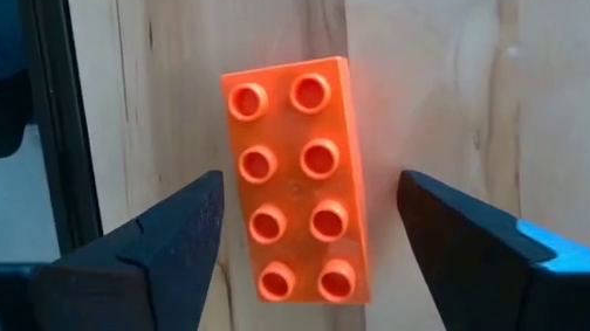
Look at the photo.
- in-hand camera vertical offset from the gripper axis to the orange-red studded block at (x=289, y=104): Up 0.028 meters.
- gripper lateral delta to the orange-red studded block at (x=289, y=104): Left 0.009 meters.
